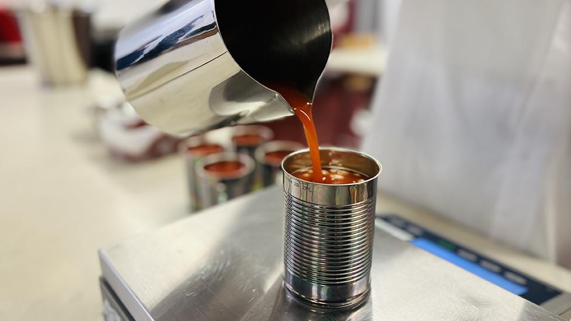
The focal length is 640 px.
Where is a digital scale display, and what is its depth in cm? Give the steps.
Position in the image: (473, 261)
Opposite edges: (377, 217), (556, 296)
Span in pixels = √((556 - 377)² + (296 - 217)²) = 196 px
True span ≈ 14.6 cm
Depth = focal length · true span / span in pixels = 640 · 14.6 / 196 = 47.7 cm
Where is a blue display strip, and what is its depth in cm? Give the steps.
Position in the image: (468, 265)
Opposite edges: (412, 240), (525, 292)
Span in pixels = √((525 - 412)² + (292 - 240)²) = 124 px
True span ≈ 9.2 cm
Depth = focal length · true span / span in pixels = 640 · 9.2 / 124 = 47.5 cm
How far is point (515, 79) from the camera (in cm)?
51.1
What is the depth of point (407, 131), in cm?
59.0
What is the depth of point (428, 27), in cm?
55.5
